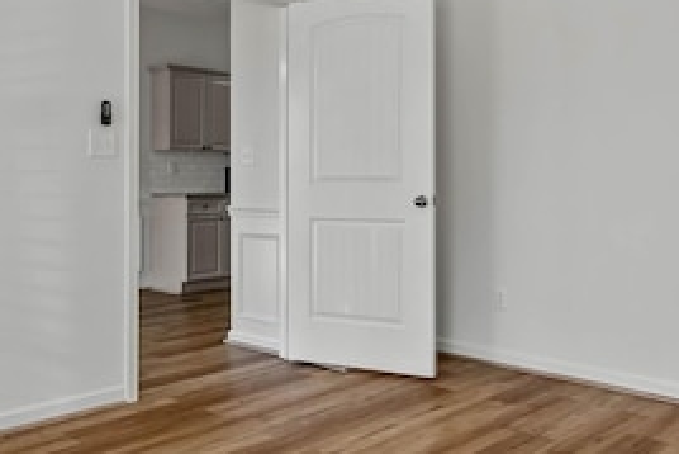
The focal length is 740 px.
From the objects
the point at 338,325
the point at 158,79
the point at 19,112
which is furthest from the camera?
the point at 158,79

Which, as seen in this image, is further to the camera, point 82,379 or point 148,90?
point 148,90

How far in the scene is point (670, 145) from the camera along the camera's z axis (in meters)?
3.36

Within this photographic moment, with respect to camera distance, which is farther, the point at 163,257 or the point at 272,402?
the point at 163,257

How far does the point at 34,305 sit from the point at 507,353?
241 cm

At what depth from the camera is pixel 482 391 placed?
147 inches

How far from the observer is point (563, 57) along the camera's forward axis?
3.78 metres

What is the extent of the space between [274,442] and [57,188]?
1.49 meters

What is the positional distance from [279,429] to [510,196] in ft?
5.87

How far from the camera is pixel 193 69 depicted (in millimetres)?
7186

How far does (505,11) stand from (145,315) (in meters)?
3.65

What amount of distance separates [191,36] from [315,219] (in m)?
3.78

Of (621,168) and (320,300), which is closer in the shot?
(621,168)

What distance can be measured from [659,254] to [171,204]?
4.70m

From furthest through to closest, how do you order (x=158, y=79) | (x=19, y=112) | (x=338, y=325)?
(x=158, y=79) → (x=338, y=325) → (x=19, y=112)

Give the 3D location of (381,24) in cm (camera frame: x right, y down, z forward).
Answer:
(24, -112, 400)

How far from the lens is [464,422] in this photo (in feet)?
10.8

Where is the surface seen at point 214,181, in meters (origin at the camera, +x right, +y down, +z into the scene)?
(-1.23, -0.49, 7.76)

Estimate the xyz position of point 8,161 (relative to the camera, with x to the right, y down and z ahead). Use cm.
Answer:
(-138, -30, 338)

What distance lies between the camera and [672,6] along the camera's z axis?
3.30m

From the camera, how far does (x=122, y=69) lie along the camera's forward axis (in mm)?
3669

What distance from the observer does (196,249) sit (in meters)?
6.95

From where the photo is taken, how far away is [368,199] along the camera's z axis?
13.5 feet
